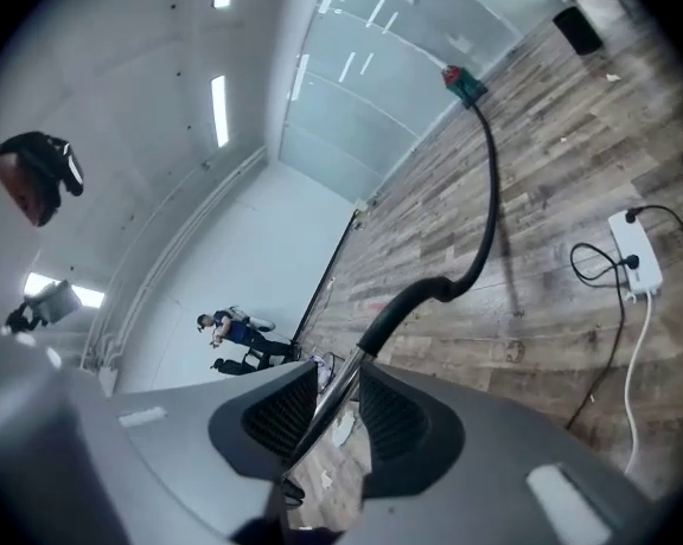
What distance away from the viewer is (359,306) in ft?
5.080

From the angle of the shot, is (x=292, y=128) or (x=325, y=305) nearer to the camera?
(x=325, y=305)

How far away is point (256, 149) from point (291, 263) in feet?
9.667

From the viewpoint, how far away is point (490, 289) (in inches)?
21.61

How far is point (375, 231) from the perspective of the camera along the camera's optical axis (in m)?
2.272

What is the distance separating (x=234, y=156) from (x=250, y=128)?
0.753m

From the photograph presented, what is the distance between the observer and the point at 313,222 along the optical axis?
397.1 cm

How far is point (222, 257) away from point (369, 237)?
9.131ft

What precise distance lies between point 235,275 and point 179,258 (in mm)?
1210

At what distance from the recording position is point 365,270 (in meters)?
1.868

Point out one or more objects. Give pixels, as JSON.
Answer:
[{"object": "hose", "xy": [493, 183]}]

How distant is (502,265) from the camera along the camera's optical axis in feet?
1.774

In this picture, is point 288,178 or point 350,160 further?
point 288,178

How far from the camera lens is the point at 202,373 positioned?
2.473m

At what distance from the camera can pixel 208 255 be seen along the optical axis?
3.019 m

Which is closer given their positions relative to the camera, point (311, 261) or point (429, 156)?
point (429, 156)

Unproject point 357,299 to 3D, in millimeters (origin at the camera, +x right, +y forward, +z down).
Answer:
(151, 1673, 251)

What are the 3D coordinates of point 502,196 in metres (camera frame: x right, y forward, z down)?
(0.766, 0.652, -0.371)
